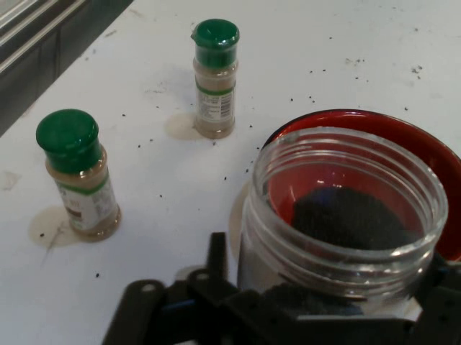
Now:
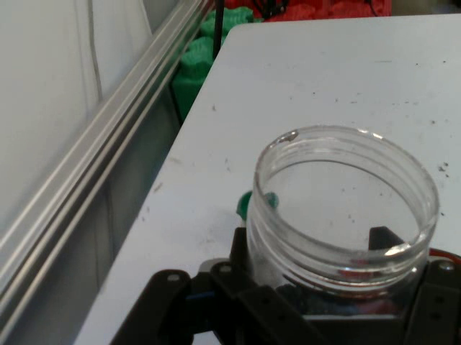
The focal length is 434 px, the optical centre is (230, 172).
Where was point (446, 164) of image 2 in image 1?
[421, 68]
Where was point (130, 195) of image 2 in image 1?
hidden
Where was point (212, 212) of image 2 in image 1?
[167, 67]
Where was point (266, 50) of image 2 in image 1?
out of view
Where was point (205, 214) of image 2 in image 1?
[158, 68]
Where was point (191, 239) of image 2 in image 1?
[137, 88]
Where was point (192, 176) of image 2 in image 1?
[152, 31]
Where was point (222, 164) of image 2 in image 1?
[188, 27]
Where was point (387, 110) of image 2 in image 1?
[373, 10]
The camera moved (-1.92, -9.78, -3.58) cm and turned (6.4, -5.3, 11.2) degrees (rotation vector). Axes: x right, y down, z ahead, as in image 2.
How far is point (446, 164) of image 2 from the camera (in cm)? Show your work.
Same point in image 1: (421, 68)
Lens distortion: small
With the camera's turn undone = (421, 68) rotated by (-6.4, 5.3, -11.2) degrees = (445, 75)
Disparity in y = 75 - 164 = -89 px
Pixels from centre = 75 - 172 = -97 px
Depth = (focal length * move down - pixels from centre * move ahead) / disparity = (434 * (-9.78) - (-97) * (-3.58)) / (-89) = (-4244.52 - 347.26) / (-89) = -4591.78 / (-89) = 51.6 cm
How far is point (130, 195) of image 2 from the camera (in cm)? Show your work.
Same point in image 1: hidden, so can't triangulate
Depth by eye ~ 92.6 cm
